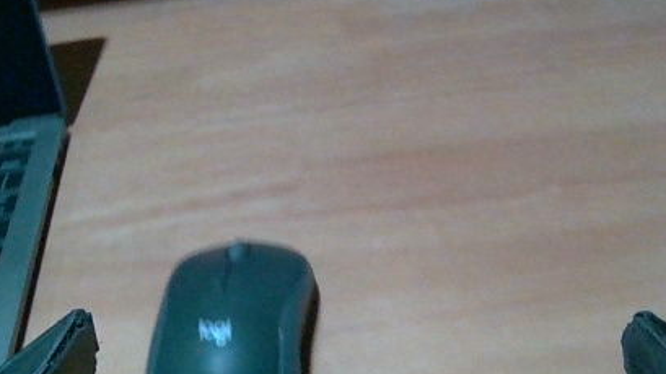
Relative to the gripper, where exactly is the mouse located at (228, 355): left/right, above/below, ahead/behind? left: 1.3 inches / down: 3.5 inches / forward: 3.4 inches
